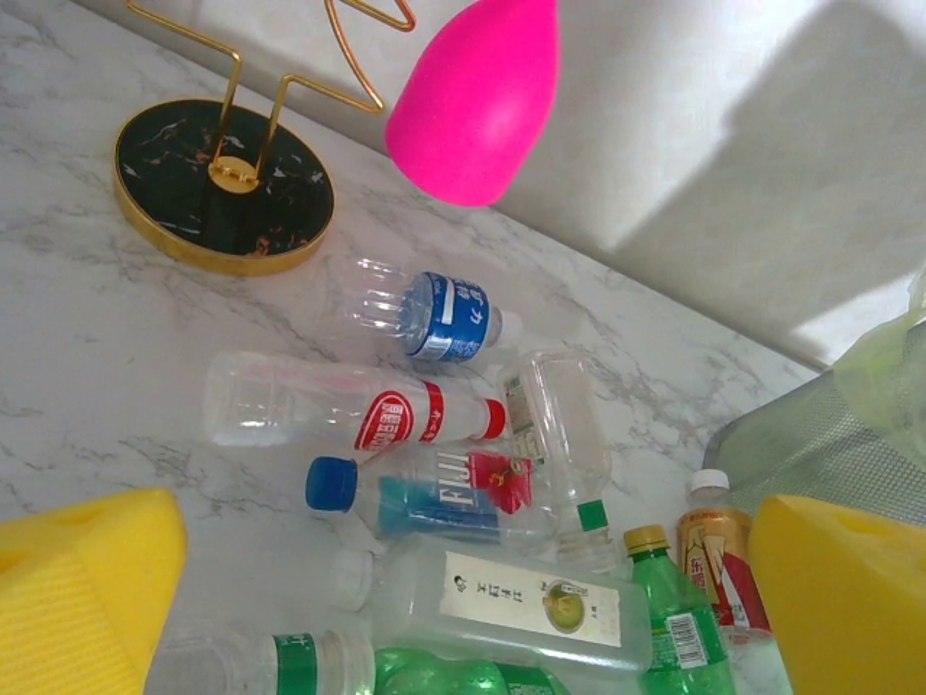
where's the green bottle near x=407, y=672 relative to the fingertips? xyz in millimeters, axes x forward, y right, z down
[194, -29, 139]
